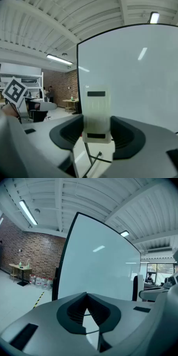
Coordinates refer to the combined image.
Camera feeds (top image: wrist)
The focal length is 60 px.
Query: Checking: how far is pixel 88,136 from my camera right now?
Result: 0.10 meters
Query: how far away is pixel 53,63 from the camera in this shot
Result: 2.93 meters
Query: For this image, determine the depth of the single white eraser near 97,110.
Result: 0.10 meters
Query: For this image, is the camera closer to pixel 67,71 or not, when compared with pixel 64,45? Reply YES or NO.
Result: NO
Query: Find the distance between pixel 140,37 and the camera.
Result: 0.24 meters
